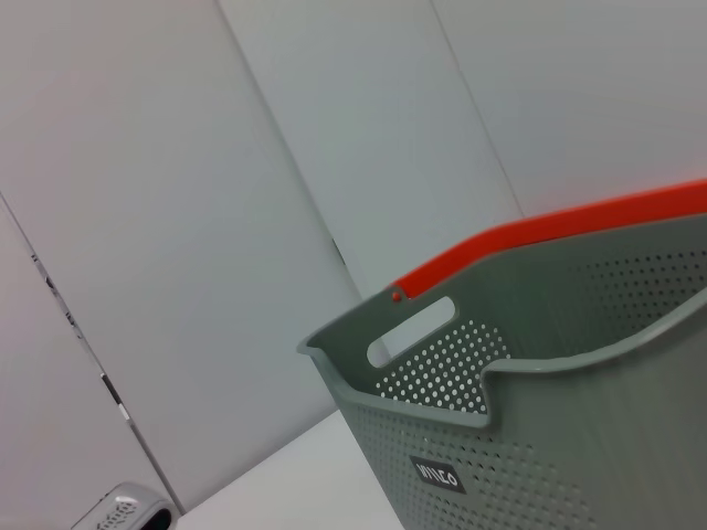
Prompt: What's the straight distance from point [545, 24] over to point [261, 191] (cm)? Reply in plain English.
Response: The actual distance between point [545, 24] and point [261, 191] is close to 51.5 centimetres.

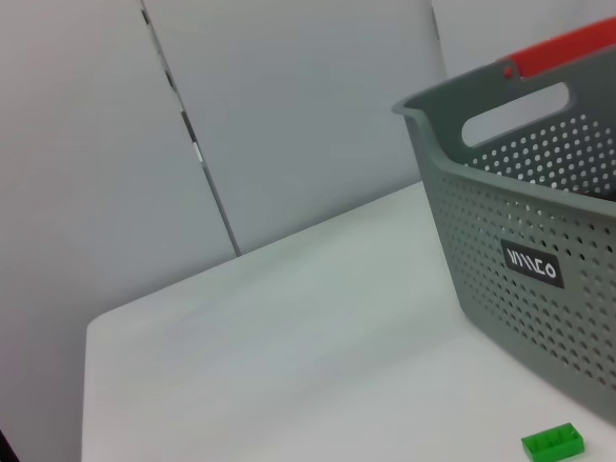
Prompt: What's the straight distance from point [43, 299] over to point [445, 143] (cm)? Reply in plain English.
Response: The actual distance between point [43, 299] and point [445, 143] is close to 59.9 centimetres.

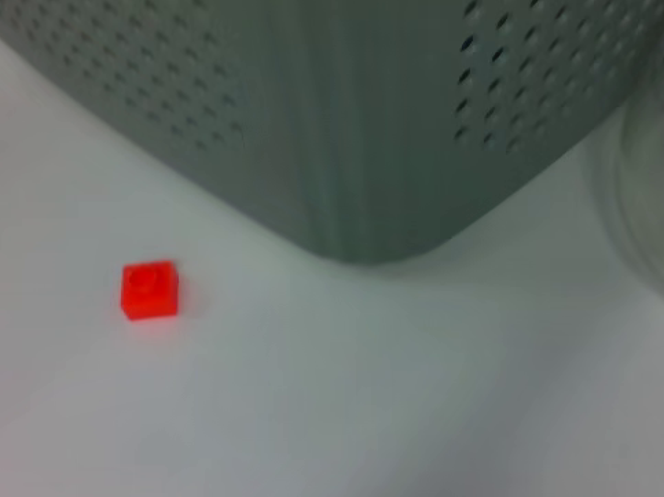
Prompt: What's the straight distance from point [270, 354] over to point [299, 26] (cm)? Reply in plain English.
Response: The actual distance between point [270, 354] and point [299, 26] is close to 11.3 centimetres.

